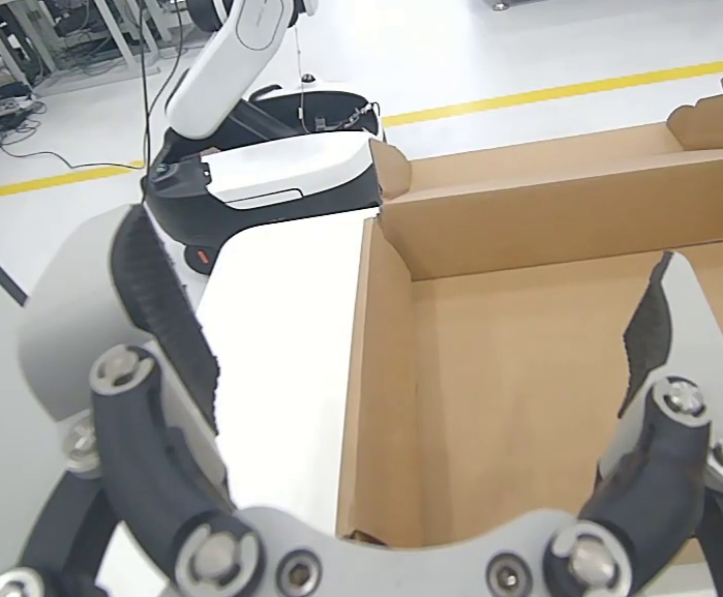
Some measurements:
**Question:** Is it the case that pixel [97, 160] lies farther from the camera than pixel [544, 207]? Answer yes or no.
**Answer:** yes

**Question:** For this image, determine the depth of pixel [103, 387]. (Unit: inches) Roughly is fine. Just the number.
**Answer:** 3

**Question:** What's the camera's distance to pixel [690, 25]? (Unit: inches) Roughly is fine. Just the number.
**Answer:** 82

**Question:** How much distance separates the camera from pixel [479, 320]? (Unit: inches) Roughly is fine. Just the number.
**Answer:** 14

